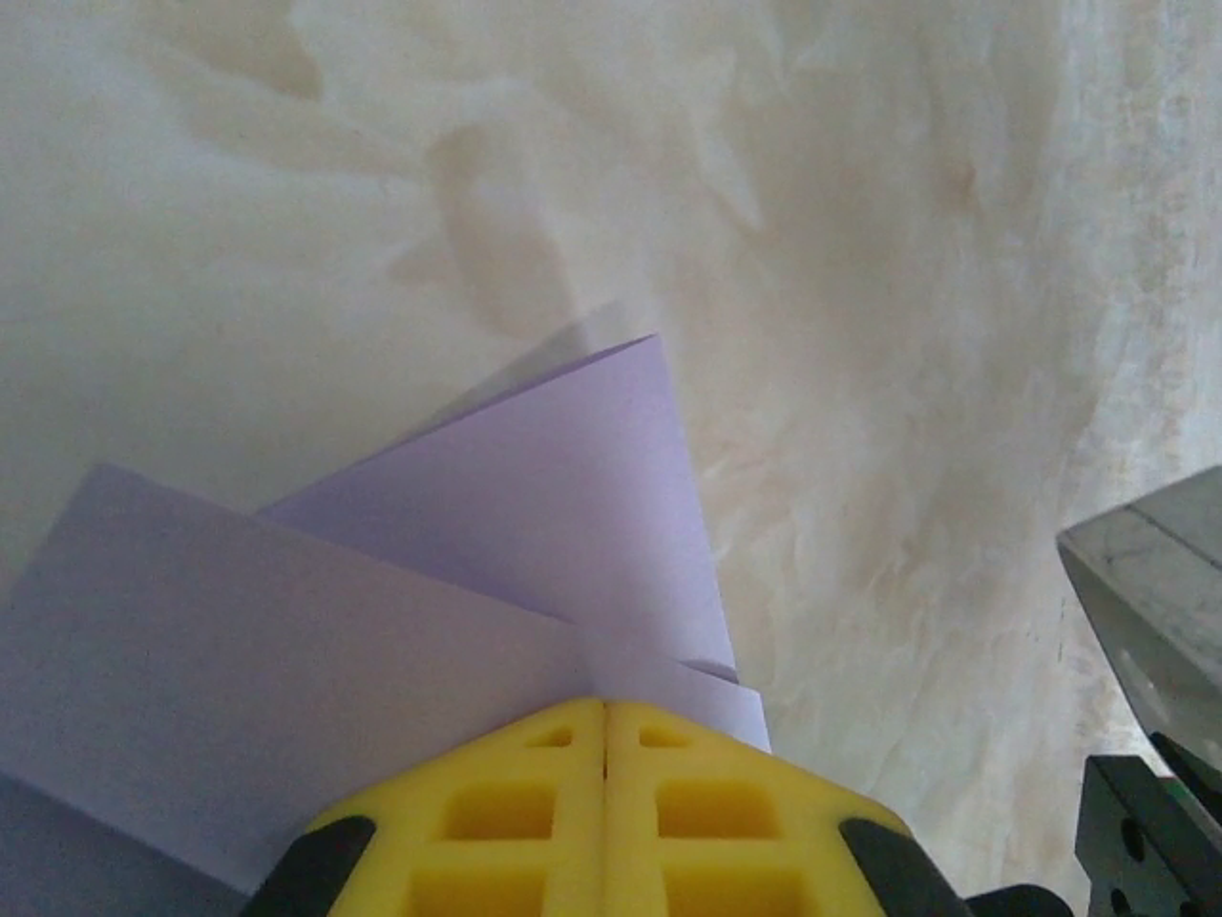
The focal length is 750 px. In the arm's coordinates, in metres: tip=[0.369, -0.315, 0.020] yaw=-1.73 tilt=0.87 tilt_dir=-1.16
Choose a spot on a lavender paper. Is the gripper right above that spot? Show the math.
Lavender paper: at (480, 518)
Spot straight below the gripper: (581, 729)
Offset right in the image ≈ -0.018 m
Offset up in the image ≈ 0.029 m
Image right, in the arm's axes = (cos(yaw), sin(yaw)) = (cos(-1.73), sin(-1.73)) = (-0.159, -0.987)
Image up, in the arm's axes = (-sin(yaw), cos(yaw)) = (0.987, -0.159)
Move = offset right * image right + offset up * image up = -0.018 * (-0.159, -0.987) + 0.029 * (0.987, -0.159) = (0.031, 0.013) m
New position = tip + move = (0.369, -0.315) + (0.031, 0.013) = (0.400, -0.302) m
Length of the move = sqrt(0.031^2 + 0.013^2) = 0.034 m
Lined up (within 0.02 m)? 0.034 >= 0.02, so no
